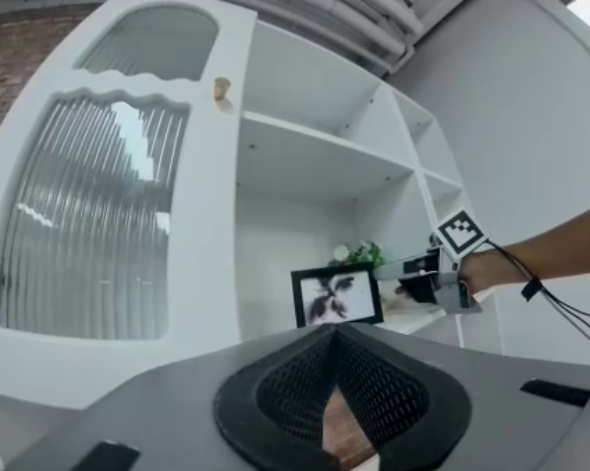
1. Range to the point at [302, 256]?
About 51.1 cm.
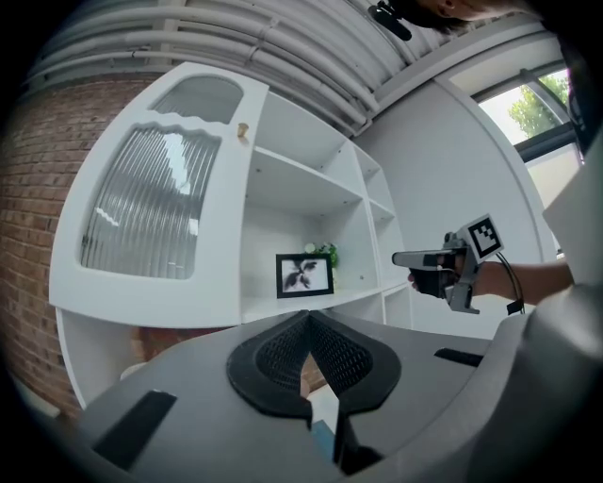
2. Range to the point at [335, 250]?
About 56.4 cm.
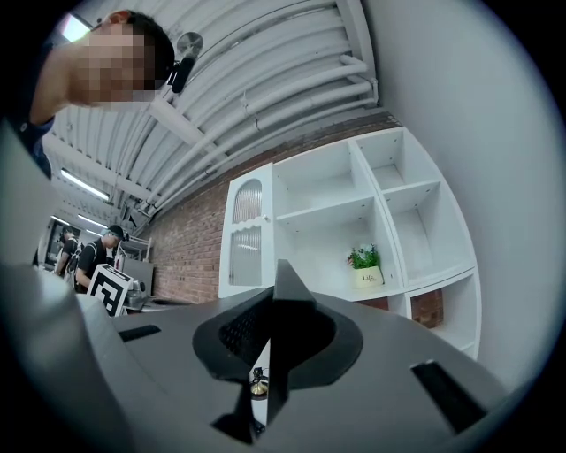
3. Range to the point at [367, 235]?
About 58.6 cm.
